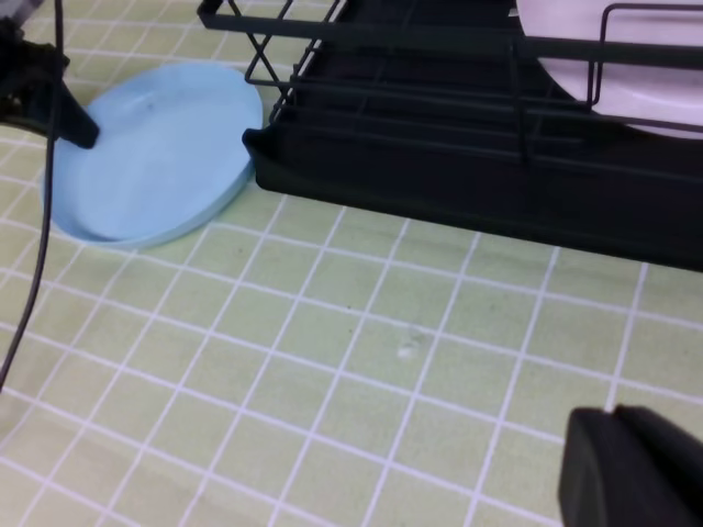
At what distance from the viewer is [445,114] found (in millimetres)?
531

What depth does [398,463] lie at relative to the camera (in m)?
0.407

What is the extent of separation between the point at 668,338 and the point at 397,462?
0.178 metres

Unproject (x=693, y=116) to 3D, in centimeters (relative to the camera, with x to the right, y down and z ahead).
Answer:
(23.0, -10.8, 43.8)

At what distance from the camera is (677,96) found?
1.444 ft

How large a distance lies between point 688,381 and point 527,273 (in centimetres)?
11.4

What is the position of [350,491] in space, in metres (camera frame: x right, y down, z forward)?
(0.007, 0.126, 0.407)

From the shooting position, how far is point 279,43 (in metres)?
0.643

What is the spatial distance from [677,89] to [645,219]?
0.294ft

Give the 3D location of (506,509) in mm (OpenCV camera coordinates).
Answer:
(94, 128, 378)

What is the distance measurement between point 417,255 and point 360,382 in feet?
0.336

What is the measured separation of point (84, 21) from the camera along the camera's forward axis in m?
0.778

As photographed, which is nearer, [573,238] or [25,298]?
[573,238]

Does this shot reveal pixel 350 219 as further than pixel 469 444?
Yes

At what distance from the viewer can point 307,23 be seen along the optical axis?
42.9 centimetres

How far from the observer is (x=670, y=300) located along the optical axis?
411 mm

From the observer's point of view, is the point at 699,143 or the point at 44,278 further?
the point at 44,278

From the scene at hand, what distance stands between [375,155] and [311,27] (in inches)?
4.91

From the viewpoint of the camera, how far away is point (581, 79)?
44.9cm

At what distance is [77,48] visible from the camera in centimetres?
75.2

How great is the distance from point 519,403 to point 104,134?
46.1cm
